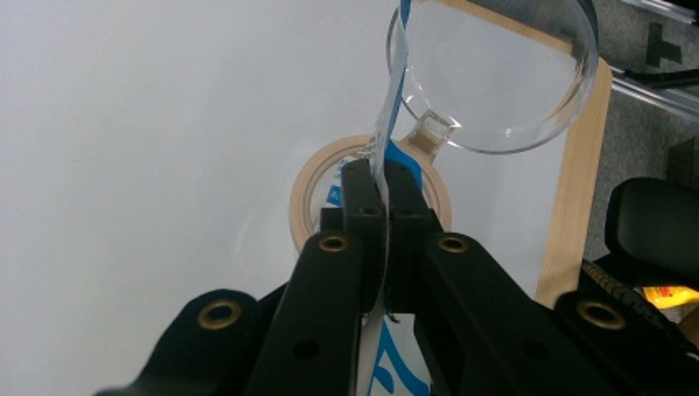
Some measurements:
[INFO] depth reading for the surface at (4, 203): 240 mm.
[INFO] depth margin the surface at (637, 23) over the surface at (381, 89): 955 mm.
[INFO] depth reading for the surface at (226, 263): 247 mm.
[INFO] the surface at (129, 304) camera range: 232 mm.
